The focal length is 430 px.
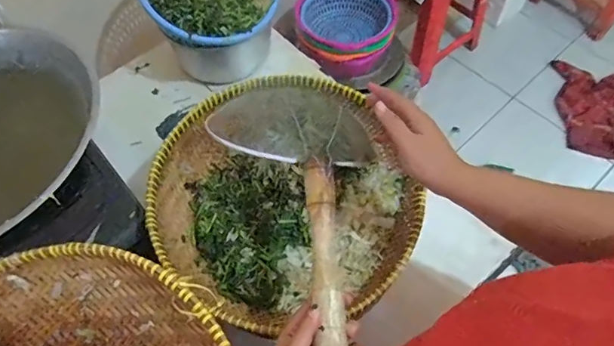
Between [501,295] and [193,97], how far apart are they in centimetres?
71.7

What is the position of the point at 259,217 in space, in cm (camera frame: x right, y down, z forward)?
(-7.1, 6.4, 63.2)

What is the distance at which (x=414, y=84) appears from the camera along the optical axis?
157.9 centimetres

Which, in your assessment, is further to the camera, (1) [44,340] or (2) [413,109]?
(1) [44,340]

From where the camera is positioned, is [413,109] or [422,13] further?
[422,13]

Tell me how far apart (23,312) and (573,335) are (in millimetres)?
599

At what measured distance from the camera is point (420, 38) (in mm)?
1648

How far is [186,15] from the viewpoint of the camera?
804mm

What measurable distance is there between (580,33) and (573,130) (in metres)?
0.54

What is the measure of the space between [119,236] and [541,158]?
1.67 m

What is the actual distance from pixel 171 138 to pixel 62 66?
188 millimetres

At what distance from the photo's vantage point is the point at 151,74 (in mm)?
951

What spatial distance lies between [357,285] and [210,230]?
212 mm

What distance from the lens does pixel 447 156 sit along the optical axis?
455mm

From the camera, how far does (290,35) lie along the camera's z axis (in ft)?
5.17

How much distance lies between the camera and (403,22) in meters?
1.60

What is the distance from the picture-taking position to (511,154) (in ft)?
5.95

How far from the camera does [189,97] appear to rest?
2.873 ft

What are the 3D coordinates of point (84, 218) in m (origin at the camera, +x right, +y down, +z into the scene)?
(-0.320, 0.065, 0.608)

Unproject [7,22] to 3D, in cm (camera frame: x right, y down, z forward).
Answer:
(-44.7, -22.5, 62.6)

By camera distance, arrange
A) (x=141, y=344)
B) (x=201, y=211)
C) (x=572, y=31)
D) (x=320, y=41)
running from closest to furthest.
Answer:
(x=141, y=344)
(x=201, y=211)
(x=320, y=41)
(x=572, y=31)

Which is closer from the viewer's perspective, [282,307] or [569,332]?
[569,332]

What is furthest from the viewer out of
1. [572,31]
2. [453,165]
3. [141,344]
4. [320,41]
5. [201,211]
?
[572,31]
